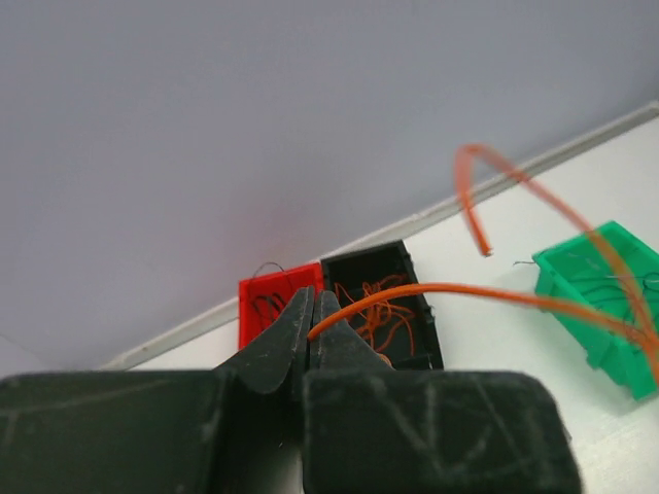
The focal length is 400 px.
In this picture, how far from the camera is the green bin seen at (618, 364)?
43.1 centimetres from the camera.

The black bin seen at (427, 329): less than 30 centimetres from camera?
nope

What's the depth of the red bin seen at (279, 274) in this frame?
Its depth is about 56.7 centimetres.

In the actual world, the green bin seen at (618, 364) is how far from the red bin seen at (279, 274)?
roughly 41.7 centimetres

Is the spot at pixel (617, 217) in front of the spot at pixel (33, 67), as seen from the camera?
nope

Between the spot at pixel (135, 45) and the spot at pixel (111, 273), which is further from where the shot was taken?
Farther: the spot at pixel (111, 273)

